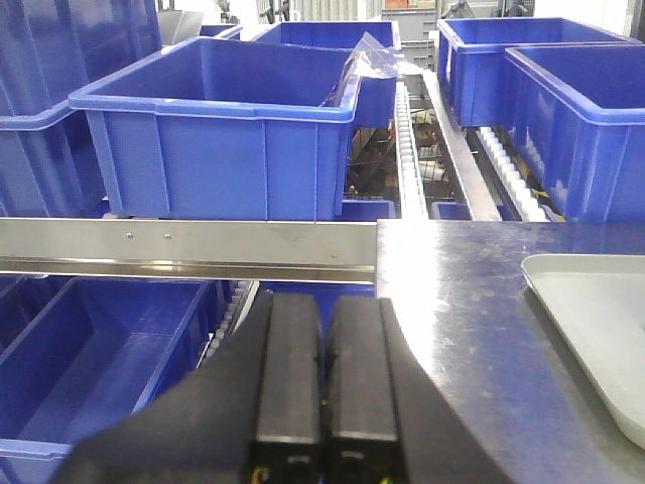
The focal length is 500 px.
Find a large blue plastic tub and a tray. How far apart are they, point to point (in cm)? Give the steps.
Large blue plastic tub: pixel (214, 128), depth ≈ 59.5 cm
Tray: pixel (592, 297), depth ≈ 42.9 cm
Offset in the image plane ≈ 39.4 cm
Depth offset = 59.5 - 42.9 = 16.6 cm
Distance = √(offset in the image plane² + depth offset²) = √(39.4² + 16.6²) = 42.8 cm
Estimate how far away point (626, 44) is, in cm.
91.0
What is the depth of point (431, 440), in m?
0.073
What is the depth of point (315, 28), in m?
1.336
